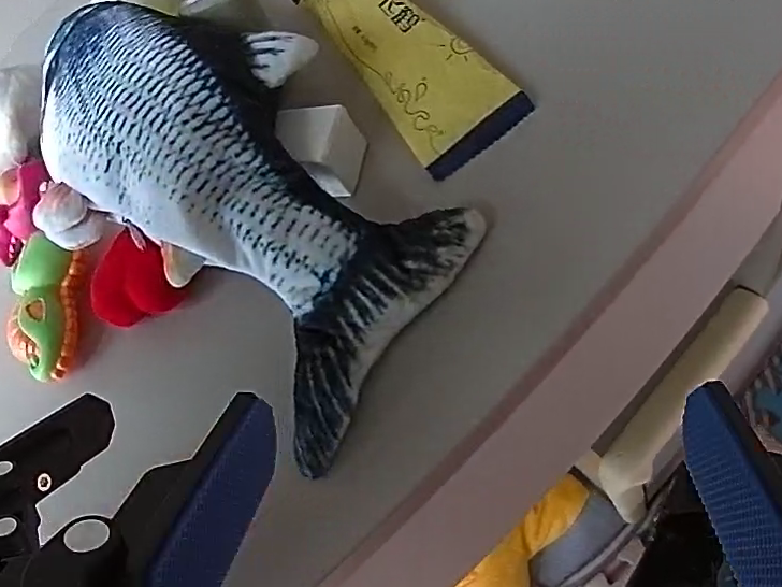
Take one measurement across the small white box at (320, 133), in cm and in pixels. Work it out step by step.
True span ≈ 3.7 cm
Endpoints: (296, 107), (359, 174)
Span in the image = √((359 − 296)² + (174 − 107)²) = 92 px
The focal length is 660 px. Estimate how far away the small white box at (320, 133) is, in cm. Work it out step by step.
Depth = focal length × true span ÷ span in the image = 660 × 3.7 ÷ 92 = 26.5 cm
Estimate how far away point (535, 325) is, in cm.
21.3
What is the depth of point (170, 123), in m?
0.210
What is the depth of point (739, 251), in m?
0.360
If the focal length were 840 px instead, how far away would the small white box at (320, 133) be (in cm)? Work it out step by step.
Depth = focal length × true span ÷ span in the image = 840 × 3.7 ÷ 92 = 33.8 cm
